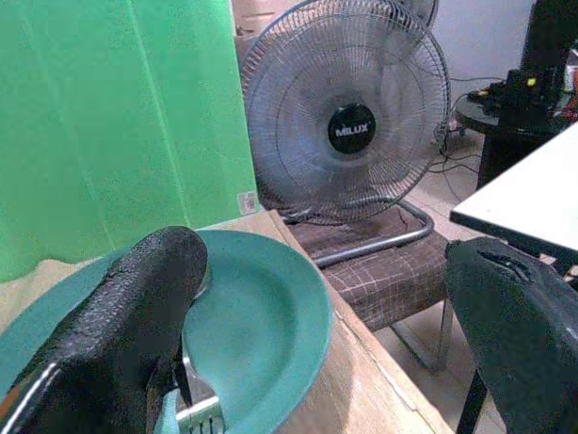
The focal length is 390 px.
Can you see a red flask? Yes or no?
no
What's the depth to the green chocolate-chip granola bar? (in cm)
can't see any green chocolate-chip granola bar
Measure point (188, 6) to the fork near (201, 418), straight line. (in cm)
approx. 31.3cm
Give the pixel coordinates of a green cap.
not in view
